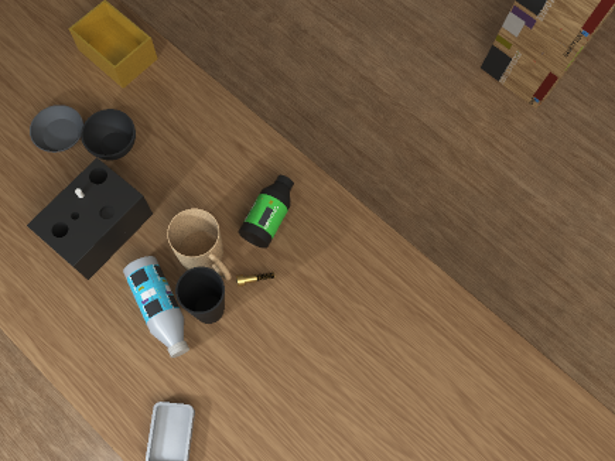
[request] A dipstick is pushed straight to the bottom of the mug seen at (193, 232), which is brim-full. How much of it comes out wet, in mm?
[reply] About 85mm
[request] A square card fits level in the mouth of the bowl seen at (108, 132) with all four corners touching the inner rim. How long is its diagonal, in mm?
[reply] About 84mm
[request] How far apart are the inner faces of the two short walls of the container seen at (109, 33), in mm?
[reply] About 111mm
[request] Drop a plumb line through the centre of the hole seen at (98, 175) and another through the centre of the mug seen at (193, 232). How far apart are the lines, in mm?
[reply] About 185mm
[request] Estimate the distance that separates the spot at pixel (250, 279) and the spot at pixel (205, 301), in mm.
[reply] About 80mm
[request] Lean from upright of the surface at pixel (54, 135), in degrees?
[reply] About 90 degrees
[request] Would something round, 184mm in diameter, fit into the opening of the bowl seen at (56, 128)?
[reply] No
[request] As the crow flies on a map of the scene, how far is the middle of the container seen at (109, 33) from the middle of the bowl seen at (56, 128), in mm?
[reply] About 188mm
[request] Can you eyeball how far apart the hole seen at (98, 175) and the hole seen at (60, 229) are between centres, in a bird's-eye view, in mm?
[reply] About 103mm
